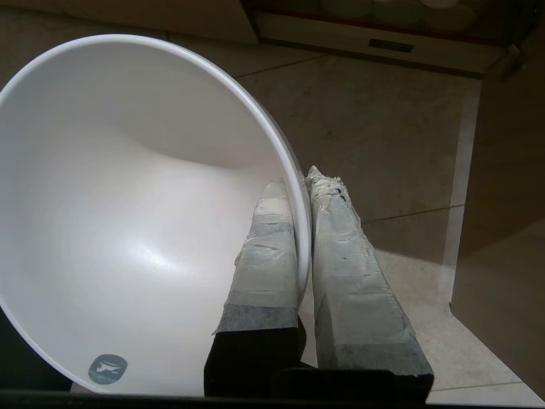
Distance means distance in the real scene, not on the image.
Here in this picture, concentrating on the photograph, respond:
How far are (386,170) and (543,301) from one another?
0.369 metres

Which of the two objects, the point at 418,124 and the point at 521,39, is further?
the point at 418,124

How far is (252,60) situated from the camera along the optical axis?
73.3 cm

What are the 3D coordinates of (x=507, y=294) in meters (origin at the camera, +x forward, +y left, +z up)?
(0.454, -0.293, -0.112)

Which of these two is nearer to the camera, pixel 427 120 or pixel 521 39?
pixel 521 39

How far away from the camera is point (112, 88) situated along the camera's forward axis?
0.123 meters

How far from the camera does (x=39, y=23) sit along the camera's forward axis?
806 millimetres

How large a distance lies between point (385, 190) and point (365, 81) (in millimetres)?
211

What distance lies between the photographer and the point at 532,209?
1.377 ft

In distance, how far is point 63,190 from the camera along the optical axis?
143mm

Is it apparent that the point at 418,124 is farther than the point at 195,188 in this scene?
Yes

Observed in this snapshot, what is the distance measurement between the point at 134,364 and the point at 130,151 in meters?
0.083

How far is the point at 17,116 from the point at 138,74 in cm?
4.1

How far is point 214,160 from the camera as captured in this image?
5.99 inches

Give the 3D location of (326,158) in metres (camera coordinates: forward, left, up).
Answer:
(0.718, -0.105, 0.090)

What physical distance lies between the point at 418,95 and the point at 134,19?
553 mm

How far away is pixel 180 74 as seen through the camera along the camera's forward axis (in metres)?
0.118

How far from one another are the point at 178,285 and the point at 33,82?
0.092m

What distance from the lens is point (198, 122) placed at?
0.139 m

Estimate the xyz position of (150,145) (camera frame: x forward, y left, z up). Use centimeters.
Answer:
(15.2, 5.1, 2.5)

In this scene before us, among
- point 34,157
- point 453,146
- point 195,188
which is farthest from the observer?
point 453,146

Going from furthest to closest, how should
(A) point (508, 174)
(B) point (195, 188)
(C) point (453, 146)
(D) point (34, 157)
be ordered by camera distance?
(C) point (453, 146)
(A) point (508, 174)
(B) point (195, 188)
(D) point (34, 157)

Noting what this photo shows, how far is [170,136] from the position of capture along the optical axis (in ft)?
0.483
